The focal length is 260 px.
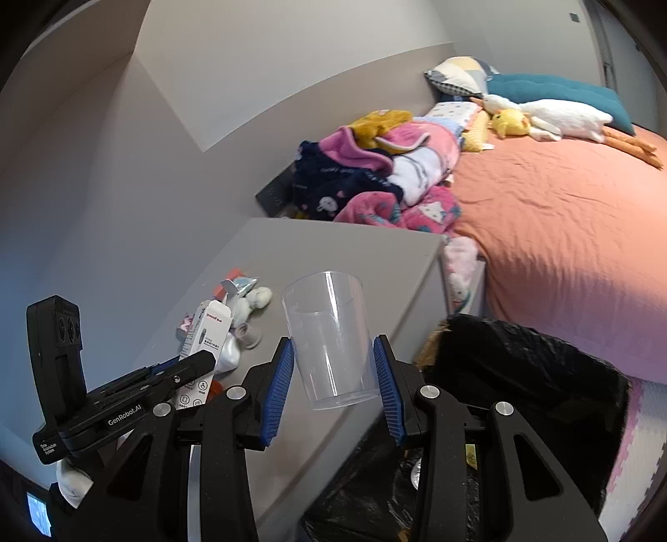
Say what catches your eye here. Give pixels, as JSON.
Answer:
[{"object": "clear plastic measuring cup", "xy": [329, 342]}]

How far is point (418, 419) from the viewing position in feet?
0.21

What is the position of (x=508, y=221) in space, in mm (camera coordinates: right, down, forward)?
(505, -171, 603)

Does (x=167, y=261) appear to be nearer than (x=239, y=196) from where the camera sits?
Yes

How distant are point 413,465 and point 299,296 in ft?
1.46

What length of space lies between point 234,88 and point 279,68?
175 millimetres

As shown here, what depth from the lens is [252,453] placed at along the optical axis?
22.6 cm

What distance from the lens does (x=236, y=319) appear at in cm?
35.6

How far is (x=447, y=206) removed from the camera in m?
0.62

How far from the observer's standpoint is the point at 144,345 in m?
0.48

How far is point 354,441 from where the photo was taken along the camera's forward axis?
26.4cm

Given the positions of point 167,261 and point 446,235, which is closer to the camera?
point 167,261

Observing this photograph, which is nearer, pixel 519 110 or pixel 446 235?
pixel 446 235

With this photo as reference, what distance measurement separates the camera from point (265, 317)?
1.175 feet

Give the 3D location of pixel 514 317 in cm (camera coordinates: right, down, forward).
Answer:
(56.5, 11.6, 65.3)

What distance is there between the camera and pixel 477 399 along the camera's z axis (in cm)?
37.2

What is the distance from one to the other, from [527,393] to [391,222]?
426 mm

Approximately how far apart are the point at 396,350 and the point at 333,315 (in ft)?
0.61
